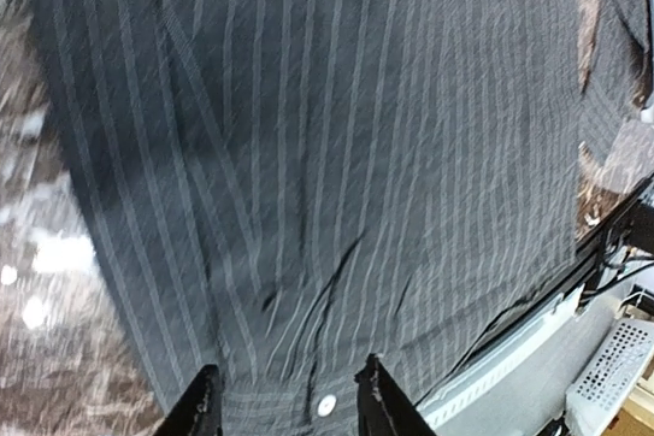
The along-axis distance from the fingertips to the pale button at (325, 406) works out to 3 in.
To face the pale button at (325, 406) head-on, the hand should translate 1 in to the right and 5 in down.
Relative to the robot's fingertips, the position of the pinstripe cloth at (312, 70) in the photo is higher.
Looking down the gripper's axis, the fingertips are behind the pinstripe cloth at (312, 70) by 4 in.
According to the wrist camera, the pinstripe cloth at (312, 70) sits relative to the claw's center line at 2 in up.
